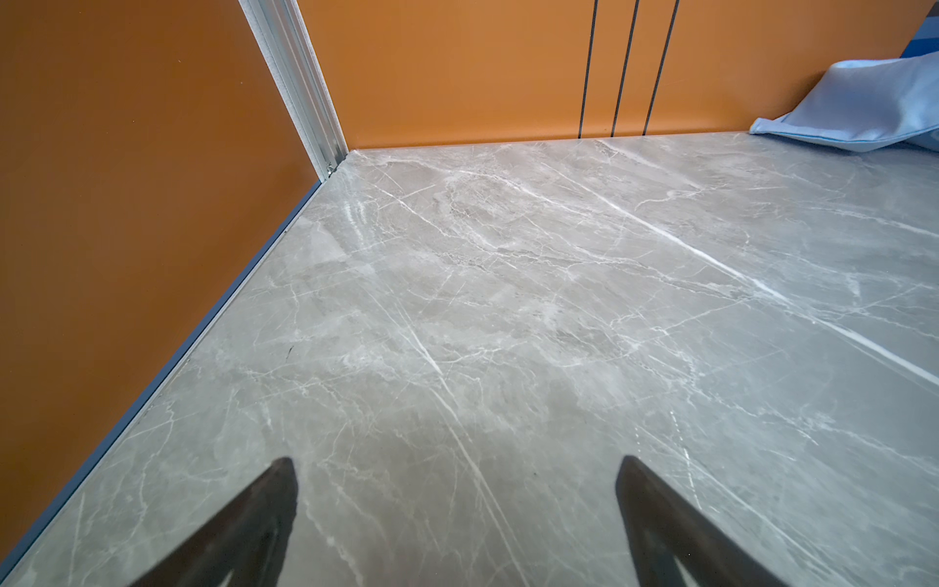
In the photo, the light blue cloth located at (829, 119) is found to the right of the gripper.
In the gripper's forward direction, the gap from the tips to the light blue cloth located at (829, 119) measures 10.3 inches.
